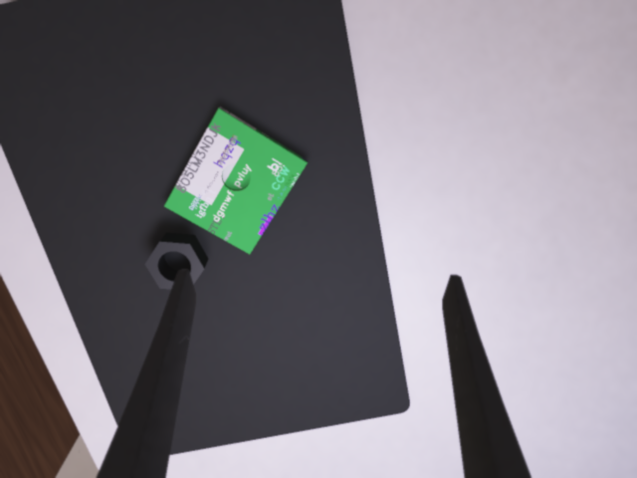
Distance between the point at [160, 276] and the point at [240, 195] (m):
0.087
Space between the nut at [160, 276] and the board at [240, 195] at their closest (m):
0.011
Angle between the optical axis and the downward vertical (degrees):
21
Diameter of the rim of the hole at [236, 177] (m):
0.021
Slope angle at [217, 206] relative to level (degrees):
0
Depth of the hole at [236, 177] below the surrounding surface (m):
0.004
